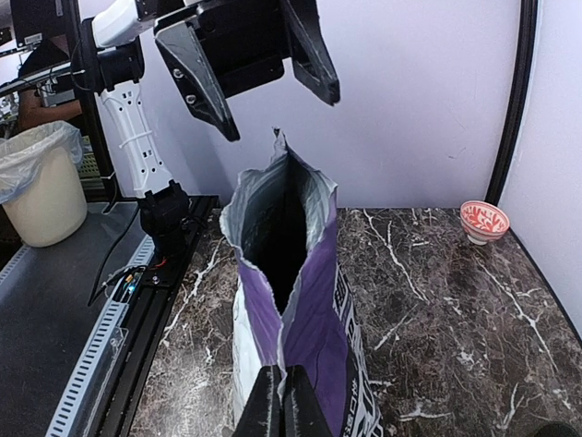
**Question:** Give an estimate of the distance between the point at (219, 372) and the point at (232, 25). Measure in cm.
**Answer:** 40.4 cm

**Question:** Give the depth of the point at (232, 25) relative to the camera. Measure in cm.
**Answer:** 16.3 cm

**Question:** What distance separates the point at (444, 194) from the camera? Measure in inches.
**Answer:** 29.4 in

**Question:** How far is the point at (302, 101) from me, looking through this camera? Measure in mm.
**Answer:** 642 mm

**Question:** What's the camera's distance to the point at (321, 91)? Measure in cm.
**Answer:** 15.1 cm

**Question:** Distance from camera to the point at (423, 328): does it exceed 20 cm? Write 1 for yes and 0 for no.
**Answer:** 1

